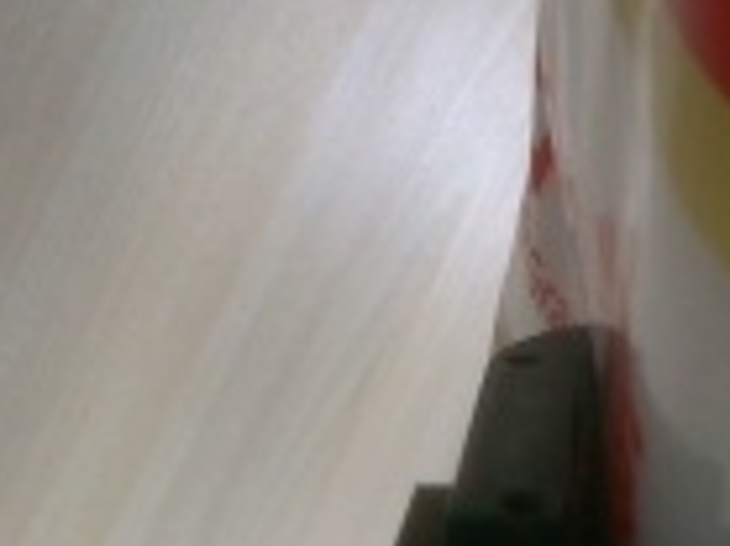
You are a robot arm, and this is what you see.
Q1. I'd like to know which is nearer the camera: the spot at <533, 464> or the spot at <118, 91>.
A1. the spot at <533, 464>

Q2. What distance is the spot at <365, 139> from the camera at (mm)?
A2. 267mm

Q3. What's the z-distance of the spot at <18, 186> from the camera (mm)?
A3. 217mm

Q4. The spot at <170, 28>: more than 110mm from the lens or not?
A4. yes

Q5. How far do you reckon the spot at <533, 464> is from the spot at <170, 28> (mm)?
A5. 161mm

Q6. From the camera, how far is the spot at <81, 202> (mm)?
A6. 229mm

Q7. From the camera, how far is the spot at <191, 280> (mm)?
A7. 257mm

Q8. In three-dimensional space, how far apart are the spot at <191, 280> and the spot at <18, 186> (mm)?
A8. 49mm

